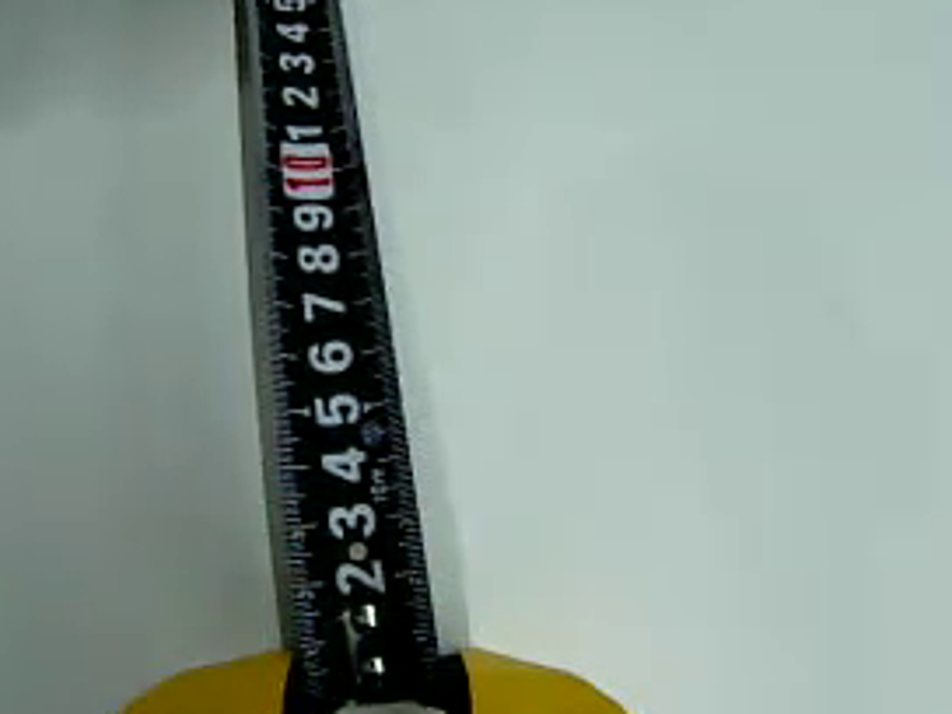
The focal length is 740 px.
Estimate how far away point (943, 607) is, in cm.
11.9
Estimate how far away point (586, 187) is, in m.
0.156
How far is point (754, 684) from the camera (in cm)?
11.8
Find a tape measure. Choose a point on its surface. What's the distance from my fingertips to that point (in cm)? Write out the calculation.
Where the fingertips would meet: at (403, 623), depth ≈ 12.5 cm
Tape measure: at (337, 442), depth ≈ 11.8 cm
Forward = object depth - fingertip depth = 11.8 - 12.5 = -0.7 cm
Right of the fingertips ≈ -1.1 cm
Down from the fingertips ≈ -3.6 cm
Straight-line distance = √(forward² + right² + down²) = √((-0.7)² + (-1.1)² + (-3.6)²) = 3.8 cm
